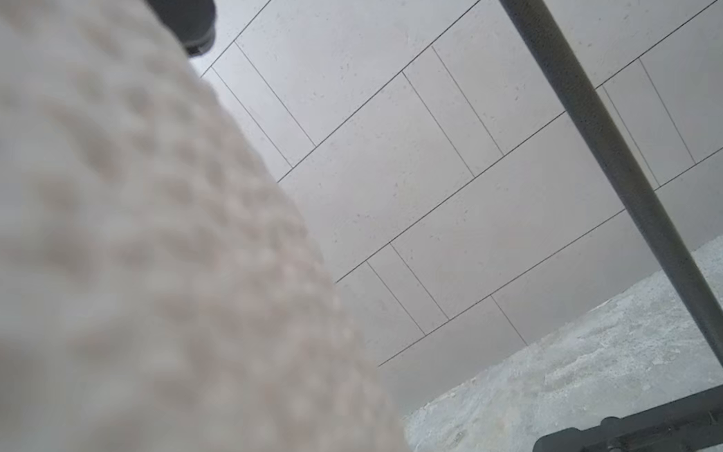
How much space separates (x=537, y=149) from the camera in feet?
1.626

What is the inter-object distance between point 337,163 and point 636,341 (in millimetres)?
356

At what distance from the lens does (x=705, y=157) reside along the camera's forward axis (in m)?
0.458

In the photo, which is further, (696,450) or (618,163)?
(696,450)

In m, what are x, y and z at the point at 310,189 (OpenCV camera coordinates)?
(-0.058, -0.039, 0.569)

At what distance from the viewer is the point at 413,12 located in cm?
47.9

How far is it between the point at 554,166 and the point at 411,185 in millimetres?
161

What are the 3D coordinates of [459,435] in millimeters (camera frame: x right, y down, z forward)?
(105, 206, 475)

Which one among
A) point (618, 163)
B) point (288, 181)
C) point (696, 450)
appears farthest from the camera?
point (288, 181)

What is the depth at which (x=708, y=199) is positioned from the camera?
0.467 metres

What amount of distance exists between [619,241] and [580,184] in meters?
0.079

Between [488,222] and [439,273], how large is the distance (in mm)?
86

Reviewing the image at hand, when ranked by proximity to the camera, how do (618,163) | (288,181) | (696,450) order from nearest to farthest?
1. (618,163)
2. (696,450)
3. (288,181)

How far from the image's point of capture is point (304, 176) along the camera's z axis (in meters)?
0.565

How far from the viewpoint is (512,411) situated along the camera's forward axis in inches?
17.49

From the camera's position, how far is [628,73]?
1.474 ft

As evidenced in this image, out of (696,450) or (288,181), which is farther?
(288,181)

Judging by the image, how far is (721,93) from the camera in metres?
0.434

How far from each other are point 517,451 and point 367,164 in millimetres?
321

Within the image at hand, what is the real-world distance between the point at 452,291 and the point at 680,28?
35.0 cm

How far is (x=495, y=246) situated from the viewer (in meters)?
0.544

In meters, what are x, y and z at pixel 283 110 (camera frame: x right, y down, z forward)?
(-0.086, -0.120, 0.541)
